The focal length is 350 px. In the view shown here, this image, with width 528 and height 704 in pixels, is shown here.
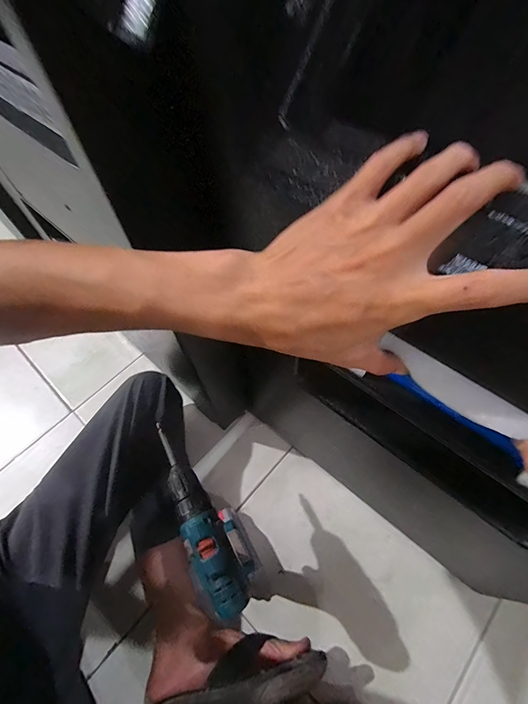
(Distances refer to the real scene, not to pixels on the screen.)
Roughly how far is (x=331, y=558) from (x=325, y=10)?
26.29 inches

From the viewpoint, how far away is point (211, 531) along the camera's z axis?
0.42 m

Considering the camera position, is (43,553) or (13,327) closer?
(13,327)

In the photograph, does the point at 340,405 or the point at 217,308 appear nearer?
the point at 217,308

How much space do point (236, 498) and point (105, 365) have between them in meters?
0.43

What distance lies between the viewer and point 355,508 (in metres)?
0.61

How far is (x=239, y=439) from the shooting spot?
0.69m

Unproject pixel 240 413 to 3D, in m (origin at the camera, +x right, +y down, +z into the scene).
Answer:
(-0.047, 0.122, 0.681)

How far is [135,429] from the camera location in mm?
558

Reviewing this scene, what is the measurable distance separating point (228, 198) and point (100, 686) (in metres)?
0.69

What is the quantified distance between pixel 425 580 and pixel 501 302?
579mm

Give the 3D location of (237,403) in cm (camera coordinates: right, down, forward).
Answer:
(-5.1, 10.0, 67.4)

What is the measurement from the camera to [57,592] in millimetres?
421

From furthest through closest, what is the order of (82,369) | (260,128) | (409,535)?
(82,369) → (409,535) → (260,128)

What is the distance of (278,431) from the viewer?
69.3cm

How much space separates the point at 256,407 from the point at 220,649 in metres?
0.37

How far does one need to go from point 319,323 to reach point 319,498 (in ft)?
1.73

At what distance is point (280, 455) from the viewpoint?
672 millimetres

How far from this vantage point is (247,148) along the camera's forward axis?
11.46 inches

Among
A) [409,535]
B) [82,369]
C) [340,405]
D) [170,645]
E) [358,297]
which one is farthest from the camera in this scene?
[82,369]

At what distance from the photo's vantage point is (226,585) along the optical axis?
1.309 feet

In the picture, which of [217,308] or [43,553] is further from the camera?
[43,553]

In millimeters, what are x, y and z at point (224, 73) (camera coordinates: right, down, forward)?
(-28, -196, 244)
